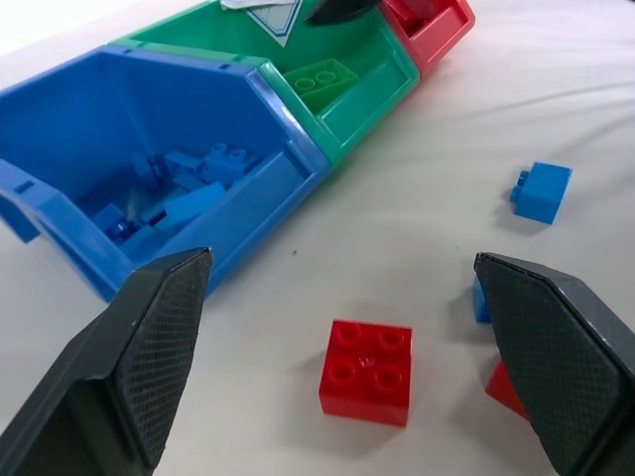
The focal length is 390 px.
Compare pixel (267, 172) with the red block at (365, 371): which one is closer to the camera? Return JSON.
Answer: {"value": "red block at (365, 371)"}
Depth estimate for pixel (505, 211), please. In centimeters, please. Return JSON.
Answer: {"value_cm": 21.6}
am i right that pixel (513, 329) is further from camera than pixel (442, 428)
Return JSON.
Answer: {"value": false}
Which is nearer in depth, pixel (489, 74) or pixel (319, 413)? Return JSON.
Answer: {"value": "pixel (319, 413)"}
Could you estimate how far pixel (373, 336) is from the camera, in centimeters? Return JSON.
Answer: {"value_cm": 14.9}
